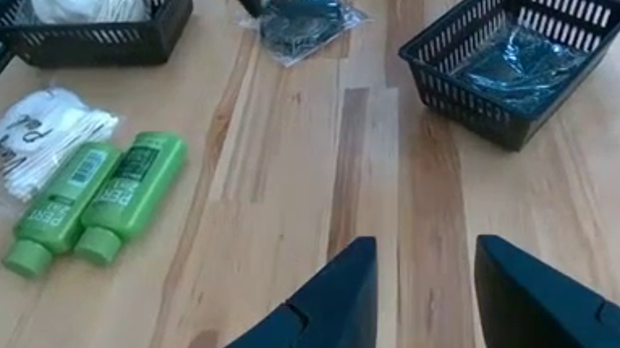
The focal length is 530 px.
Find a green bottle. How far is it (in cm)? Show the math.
Pixel: (120, 211)
Edges: (87, 258), (173, 135)
Size in pixels = √((173 − 87)² + (258 − 135)²) = 150 px
Physical size ≈ 9.9 cm
Distance from the camera = focal length × physical size / size in pixels = 530 × 9.9 / 150 = 35.0 cm
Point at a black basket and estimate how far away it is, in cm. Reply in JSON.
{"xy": [573, 15], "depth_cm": 42.4}
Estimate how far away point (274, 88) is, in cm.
43.3
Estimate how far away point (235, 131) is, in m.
0.403
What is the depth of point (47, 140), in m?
0.373
